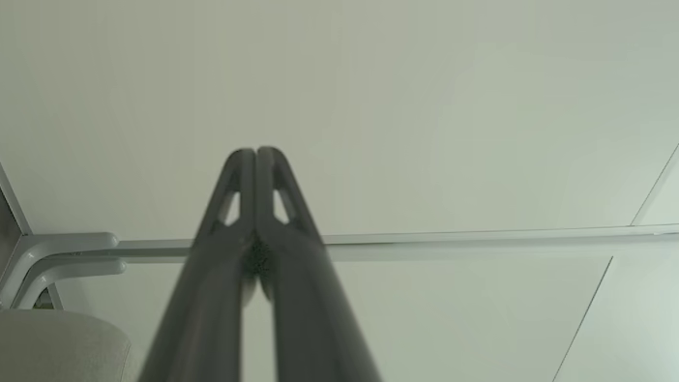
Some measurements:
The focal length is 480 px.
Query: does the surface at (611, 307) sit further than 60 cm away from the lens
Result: Yes
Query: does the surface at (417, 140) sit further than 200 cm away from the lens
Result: No
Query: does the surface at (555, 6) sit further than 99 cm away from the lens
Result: No
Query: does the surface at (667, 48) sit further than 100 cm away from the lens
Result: No
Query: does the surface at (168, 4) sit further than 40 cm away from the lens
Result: Yes
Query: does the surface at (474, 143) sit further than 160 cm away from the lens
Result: No
